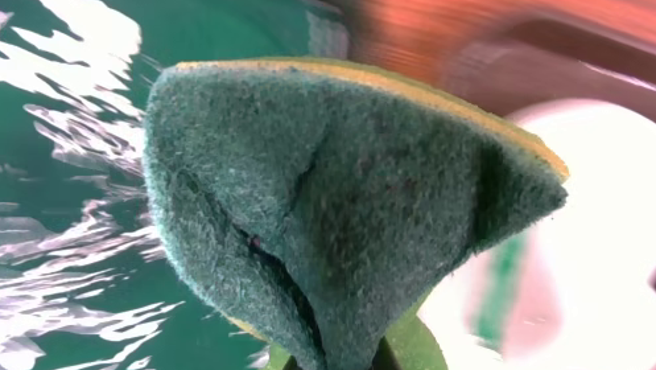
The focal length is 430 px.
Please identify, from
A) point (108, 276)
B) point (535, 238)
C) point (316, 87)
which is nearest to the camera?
point (316, 87)

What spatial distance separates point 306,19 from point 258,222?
0.140m

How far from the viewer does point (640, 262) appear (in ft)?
0.809

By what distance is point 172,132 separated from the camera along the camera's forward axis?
0.072 metres

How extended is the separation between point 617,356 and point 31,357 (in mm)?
330

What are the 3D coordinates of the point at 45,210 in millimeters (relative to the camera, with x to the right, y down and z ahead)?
(-121, 11, 187)

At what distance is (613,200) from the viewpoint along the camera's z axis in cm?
23.4

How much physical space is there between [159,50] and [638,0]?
0.238m

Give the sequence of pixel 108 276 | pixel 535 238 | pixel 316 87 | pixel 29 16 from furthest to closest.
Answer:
1. pixel 535 238
2. pixel 108 276
3. pixel 29 16
4. pixel 316 87

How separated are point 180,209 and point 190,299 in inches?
5.88

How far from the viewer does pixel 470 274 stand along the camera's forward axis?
0.755 ft

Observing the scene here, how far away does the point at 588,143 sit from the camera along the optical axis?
0.733 ft

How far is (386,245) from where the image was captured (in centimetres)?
7.2

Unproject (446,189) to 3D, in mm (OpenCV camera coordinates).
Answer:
(20, 1, 70)

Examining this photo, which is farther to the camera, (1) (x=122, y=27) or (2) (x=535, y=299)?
(2) (x=535, y=299)

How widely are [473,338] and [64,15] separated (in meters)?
0.251

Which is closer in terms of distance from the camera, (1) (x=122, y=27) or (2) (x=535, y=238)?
(1) (x=122, y=27)

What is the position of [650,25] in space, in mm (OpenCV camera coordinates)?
(172, -85, 223)

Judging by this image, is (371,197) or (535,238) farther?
(535,238)

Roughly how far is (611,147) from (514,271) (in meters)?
0.086

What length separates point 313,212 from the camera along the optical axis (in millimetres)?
73

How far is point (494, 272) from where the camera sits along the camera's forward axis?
233 millimetres

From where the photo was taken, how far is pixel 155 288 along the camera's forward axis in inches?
7.94
